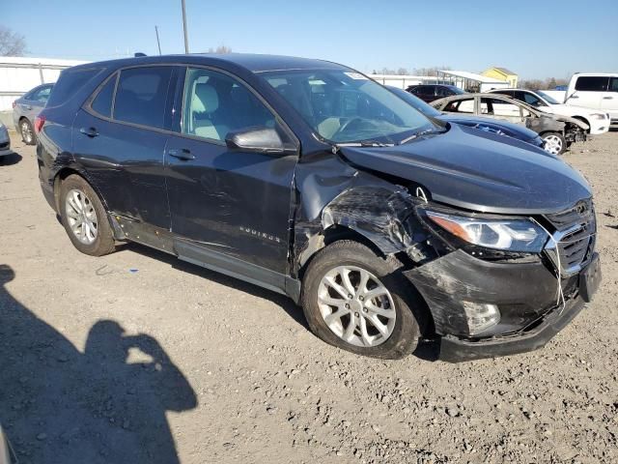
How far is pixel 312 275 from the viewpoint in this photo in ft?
10.1

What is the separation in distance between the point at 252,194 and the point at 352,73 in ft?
5.54

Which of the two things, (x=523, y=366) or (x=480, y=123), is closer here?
(x=523, y=366)

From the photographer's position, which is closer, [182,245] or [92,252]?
[182,245]

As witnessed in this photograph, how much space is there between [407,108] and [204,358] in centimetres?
262

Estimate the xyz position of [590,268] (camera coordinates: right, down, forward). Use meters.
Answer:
(1.69, 0.22, 2.88)

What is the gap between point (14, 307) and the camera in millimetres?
3791

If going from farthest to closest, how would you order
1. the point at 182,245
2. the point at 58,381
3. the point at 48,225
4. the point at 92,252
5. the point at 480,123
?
the point at 480,123
the point at 48,225
the point at 92,252
the point at 182,245
the point at 58,381

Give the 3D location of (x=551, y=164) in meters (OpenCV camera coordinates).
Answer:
(1.63, -0.45, 3.23)

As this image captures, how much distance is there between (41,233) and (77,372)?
3.20 metres

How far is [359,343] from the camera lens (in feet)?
10.1

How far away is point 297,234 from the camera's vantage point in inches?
121

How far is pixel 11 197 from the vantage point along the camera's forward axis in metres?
7.29

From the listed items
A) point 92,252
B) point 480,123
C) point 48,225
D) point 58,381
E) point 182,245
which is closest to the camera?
point 58,381

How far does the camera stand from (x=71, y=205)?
189 inches

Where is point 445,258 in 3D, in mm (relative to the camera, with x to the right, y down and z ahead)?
(722, 140, 2539)

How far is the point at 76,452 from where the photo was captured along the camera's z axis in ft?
7.73

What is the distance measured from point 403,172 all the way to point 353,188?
32cm

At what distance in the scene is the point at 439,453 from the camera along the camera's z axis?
7.74 ft

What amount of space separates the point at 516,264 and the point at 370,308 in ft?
2.88

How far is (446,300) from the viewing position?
2.60 metres

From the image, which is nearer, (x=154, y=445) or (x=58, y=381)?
(x=154, y=445)

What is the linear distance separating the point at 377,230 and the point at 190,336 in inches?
61.5
